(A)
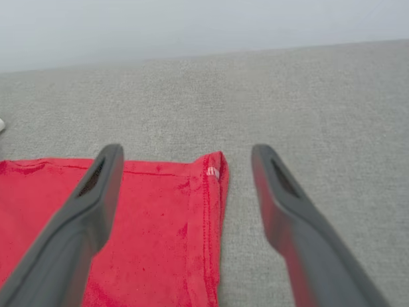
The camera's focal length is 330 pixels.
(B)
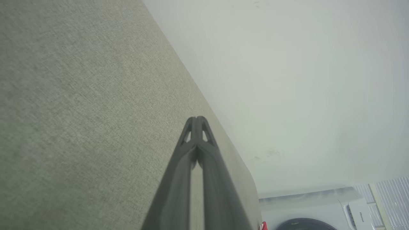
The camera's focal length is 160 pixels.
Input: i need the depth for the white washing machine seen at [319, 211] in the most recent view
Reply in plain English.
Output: The white washing machine seen at [319, 211] in the most recent view sits about 100.8 centimetres away.
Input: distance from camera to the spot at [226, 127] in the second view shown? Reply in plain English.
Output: Maybe 81.3 centimetres.
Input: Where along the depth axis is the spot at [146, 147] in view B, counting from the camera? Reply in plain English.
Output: Maybe 20.7 centimetres.
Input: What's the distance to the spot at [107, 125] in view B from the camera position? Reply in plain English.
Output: Looks like 17.0 centimetres.
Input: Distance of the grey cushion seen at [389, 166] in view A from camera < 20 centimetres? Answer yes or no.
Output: no
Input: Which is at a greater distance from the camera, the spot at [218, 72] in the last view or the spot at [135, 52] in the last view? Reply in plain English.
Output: The spot at [218, 72] in the last view lies farther out.
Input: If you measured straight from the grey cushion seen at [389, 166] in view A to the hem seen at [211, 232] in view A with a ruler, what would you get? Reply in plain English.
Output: It comes to 15.8 centimetres.
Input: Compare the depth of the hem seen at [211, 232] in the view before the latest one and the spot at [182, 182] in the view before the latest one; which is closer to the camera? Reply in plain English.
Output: That would be the hem seen at [211, 232] in the view before the latest one.
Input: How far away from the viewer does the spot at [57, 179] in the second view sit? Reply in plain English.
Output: That's 12.1 centimetres.
